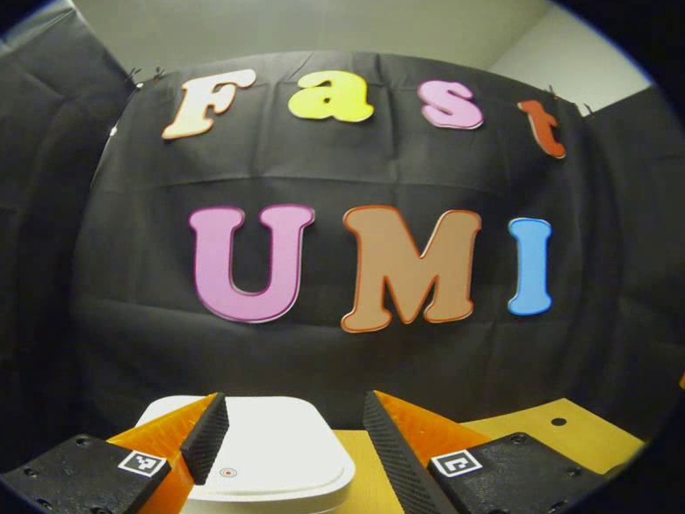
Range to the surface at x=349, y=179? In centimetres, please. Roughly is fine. 61 cm
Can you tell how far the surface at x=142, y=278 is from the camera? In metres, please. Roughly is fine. 0.58 m
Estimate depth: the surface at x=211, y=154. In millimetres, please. 618 mm
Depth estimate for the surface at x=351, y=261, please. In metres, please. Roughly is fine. 0.58 m
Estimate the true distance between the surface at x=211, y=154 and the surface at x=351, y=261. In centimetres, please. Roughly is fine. 47 cm
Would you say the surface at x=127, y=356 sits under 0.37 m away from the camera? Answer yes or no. no
